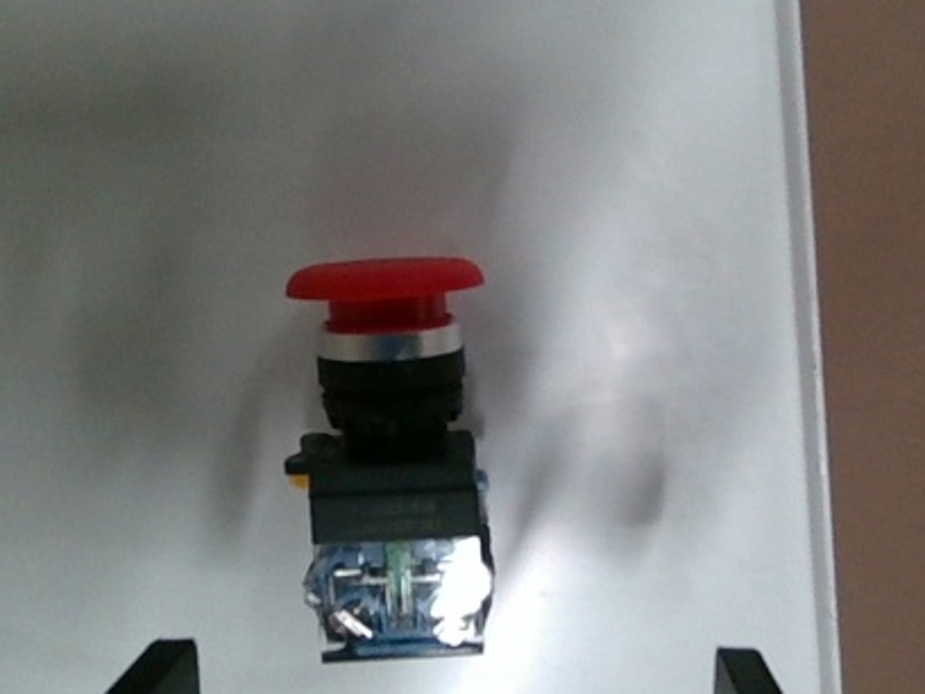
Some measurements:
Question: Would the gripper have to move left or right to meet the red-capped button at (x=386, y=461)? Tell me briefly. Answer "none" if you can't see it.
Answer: Confirmed: left.

